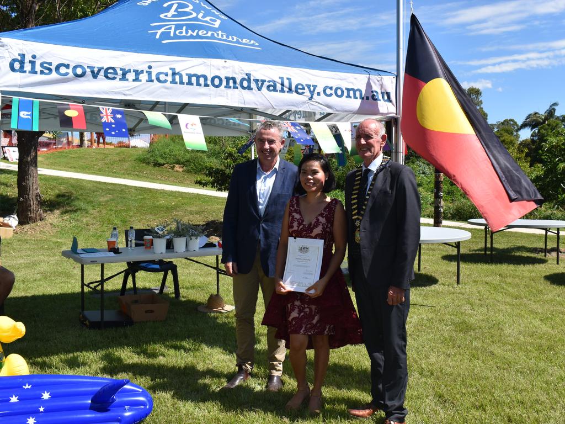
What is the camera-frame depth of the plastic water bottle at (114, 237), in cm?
579.3
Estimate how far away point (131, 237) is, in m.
6.00
